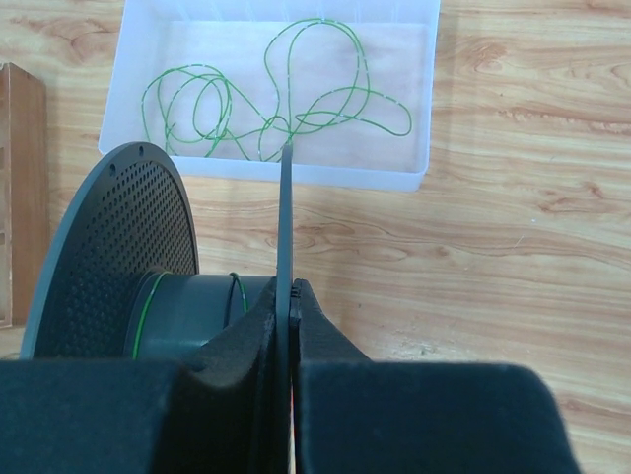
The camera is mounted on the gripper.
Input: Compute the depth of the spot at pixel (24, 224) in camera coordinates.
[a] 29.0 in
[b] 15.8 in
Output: b
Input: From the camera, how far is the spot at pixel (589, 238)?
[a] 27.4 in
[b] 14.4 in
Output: b
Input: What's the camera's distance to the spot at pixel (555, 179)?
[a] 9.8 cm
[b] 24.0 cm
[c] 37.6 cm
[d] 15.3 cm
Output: c
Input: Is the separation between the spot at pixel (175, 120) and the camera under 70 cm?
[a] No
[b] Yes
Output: b
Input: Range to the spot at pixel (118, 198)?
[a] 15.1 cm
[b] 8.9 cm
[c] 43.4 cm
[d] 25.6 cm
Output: a
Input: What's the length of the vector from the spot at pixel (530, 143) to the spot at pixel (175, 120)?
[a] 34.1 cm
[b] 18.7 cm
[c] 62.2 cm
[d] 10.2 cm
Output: a
